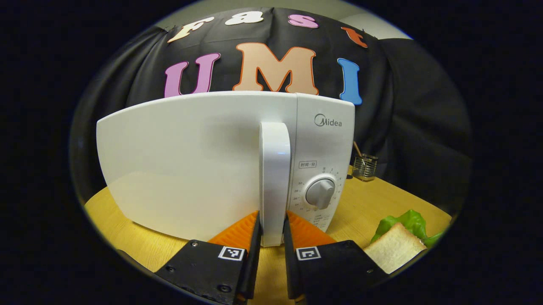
Q: distance between the white microwave oven at pixel (191,161) and the surface at (328,177)?
around 14.0cm
Is the wooden table at pixel (373,199) less than 69cm away from where the picture was taken?
yes
i need the depth for the surface at (255,74)
around 42.5cm
Check whether the distance from the camera to the white microwave oven at pixel (191,161) exceeds 7cm.
yes
Tell me the distance from the viewpoint to the surface at (328,177).
around 13.3cm
How far into the scene is the surface at (173,238), counting from the camera?
around 14.6cm
